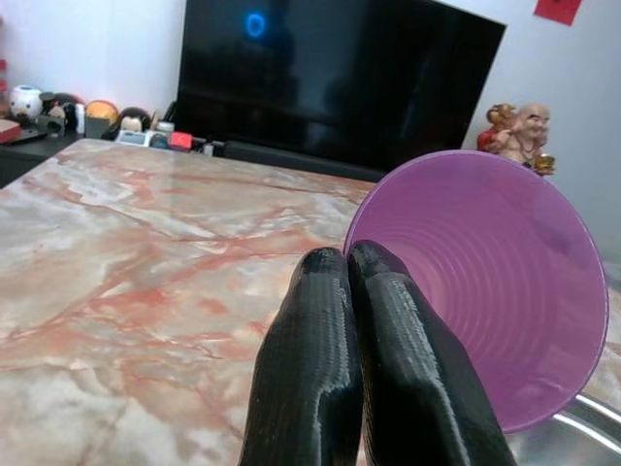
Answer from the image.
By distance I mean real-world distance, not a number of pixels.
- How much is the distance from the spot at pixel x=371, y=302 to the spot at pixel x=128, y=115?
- 154.1 cm
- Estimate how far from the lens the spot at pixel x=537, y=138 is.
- 155.8 cm
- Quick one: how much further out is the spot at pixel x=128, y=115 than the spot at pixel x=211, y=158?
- 58.2 cm
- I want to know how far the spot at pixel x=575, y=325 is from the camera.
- 11.0 cm
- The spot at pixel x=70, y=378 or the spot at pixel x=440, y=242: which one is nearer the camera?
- The spot at pixel x=440, y=242
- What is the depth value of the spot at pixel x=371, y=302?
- 7.0 cm
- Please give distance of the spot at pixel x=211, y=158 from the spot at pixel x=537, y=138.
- 137.0 cm
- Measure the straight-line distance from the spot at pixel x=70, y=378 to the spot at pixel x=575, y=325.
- 27.5 cm
